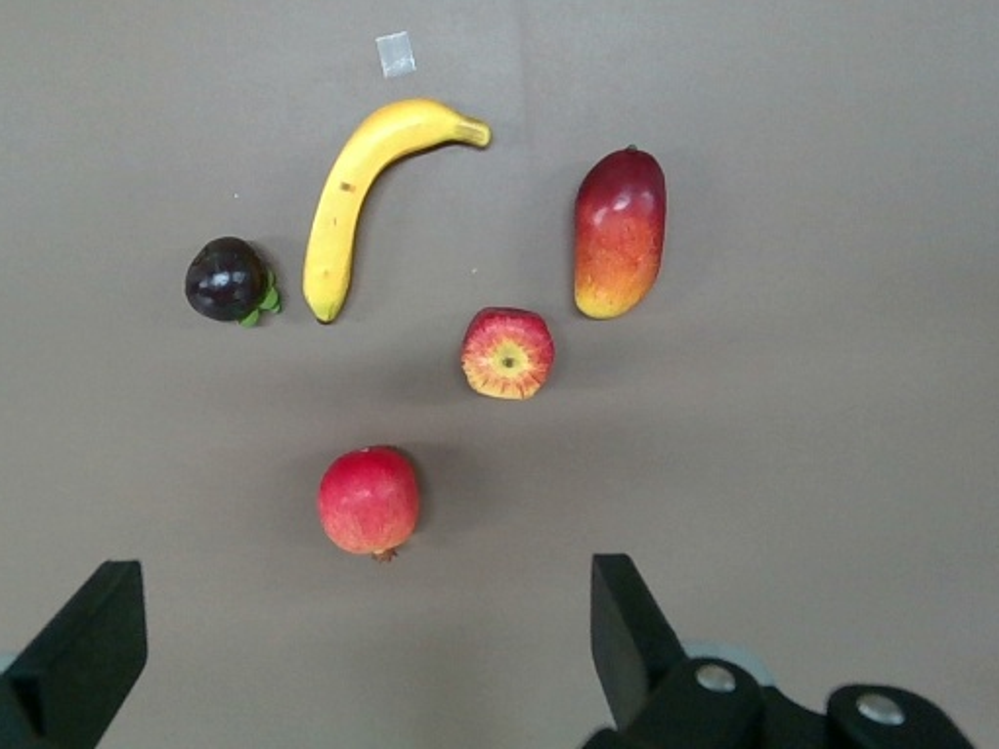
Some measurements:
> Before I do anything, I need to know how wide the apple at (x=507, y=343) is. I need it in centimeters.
6.4 cm
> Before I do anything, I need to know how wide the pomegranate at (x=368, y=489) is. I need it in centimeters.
7.3 cm
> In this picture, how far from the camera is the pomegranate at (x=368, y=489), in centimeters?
54.7 cm
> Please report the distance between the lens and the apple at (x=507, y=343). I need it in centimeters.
52.6 cm
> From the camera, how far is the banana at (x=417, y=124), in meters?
0.537 m
